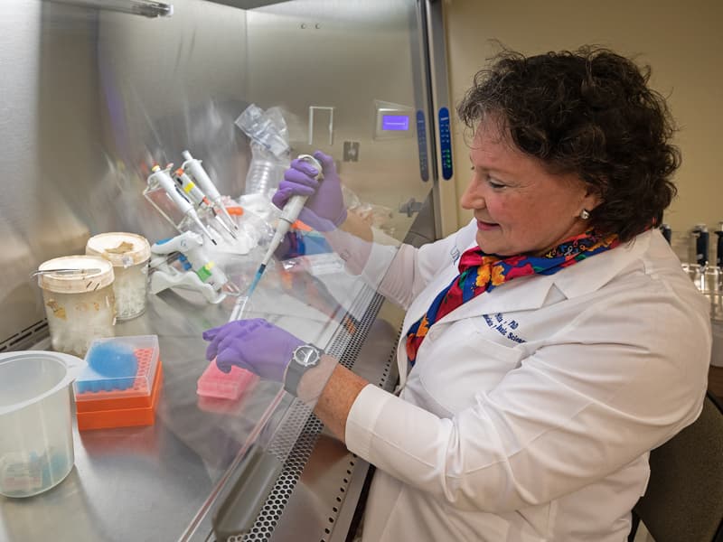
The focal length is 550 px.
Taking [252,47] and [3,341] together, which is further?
[252,47]

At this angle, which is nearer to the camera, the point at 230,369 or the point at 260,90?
the point at 230,369

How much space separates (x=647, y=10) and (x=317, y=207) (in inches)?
76.0

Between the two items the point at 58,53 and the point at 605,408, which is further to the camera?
the point at 58,53

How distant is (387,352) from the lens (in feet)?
4.30

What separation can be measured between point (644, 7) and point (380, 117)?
133 centimetres

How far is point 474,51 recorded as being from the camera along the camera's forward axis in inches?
104

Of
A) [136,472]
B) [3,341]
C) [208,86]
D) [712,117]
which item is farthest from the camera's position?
[712,117]

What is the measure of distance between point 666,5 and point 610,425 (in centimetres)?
222

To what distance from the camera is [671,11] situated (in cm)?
232

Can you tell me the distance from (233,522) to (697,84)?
8.67 ft

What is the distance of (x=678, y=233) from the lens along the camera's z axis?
253 centimetres

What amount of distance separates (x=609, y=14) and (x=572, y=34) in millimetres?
166

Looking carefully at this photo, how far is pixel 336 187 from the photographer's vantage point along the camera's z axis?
1427mm

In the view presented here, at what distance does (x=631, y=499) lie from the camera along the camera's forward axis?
99 cm

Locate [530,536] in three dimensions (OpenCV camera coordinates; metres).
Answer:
(0.29, 0.46, 0.94)

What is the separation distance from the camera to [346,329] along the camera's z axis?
1.20 meters

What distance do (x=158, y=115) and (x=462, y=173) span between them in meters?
1.74

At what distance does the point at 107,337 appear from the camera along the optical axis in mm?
1026

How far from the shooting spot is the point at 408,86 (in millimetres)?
2334

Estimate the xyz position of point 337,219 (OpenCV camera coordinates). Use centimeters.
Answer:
(-6, -14, 147)

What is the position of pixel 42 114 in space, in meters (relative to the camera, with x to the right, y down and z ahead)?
(-0.66, -0.32, 1.12)

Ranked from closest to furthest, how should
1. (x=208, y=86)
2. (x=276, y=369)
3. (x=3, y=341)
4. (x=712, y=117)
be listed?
(x=276, y=369) < (x=3, y=341) < (x=208, y=86) < (x=712, y=117)
